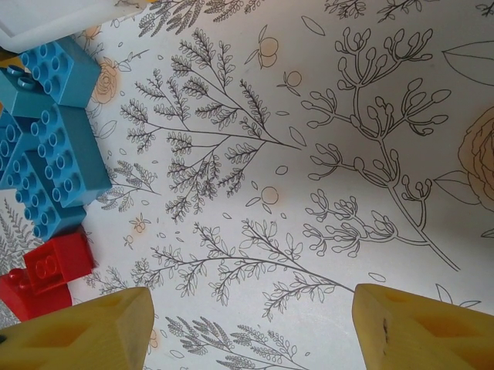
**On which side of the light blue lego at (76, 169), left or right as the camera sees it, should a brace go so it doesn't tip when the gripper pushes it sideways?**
Left

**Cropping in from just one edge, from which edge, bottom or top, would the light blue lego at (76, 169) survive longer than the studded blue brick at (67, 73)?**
Top

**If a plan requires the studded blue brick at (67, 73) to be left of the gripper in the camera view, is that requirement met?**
Yes

